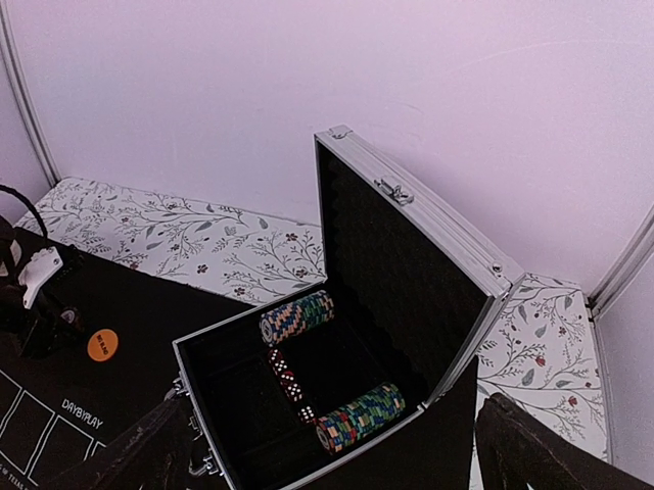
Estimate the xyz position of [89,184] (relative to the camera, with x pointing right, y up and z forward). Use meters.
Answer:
(-0.530, 0.131, 0.638)

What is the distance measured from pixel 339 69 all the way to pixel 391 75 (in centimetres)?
6.3

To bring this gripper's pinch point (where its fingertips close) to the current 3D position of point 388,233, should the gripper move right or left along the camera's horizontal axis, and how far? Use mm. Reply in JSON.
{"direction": "right", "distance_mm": 48}

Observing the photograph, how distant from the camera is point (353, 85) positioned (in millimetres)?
390

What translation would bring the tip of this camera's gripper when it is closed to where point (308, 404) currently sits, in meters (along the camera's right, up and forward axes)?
(-0.023, -0.117, 0.244)

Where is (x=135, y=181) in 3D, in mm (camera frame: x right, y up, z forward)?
(-382, 123, 609)

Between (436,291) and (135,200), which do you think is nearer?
(436,291)

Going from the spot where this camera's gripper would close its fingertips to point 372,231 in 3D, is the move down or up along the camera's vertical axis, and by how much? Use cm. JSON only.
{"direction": "up", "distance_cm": 6.3}

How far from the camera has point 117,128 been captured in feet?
1.737

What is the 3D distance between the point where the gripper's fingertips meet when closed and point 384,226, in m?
0.199

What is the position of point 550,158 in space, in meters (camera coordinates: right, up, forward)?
(0.281, 0.107, 0.371)

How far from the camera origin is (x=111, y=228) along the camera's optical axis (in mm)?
539

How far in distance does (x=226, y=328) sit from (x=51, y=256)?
0.230 meters

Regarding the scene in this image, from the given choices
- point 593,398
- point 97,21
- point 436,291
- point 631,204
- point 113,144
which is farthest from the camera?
point 113,144

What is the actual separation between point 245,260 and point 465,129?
35.0cm

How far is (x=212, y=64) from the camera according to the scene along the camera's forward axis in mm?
413

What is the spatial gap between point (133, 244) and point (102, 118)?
0.250m

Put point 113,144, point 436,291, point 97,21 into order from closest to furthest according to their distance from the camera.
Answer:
point 436,291
point 97,21
point 113,144

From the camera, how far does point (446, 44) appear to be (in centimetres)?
32.6

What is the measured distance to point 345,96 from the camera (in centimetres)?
40.1

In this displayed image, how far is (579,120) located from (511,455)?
41.0cm

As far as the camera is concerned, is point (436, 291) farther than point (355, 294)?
No

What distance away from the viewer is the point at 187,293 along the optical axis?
1.470 ft

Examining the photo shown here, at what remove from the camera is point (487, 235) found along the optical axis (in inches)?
18.74

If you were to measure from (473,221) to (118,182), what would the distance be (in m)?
0.671

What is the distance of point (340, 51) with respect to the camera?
1.196 ft

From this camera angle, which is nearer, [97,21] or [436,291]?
[436,291]
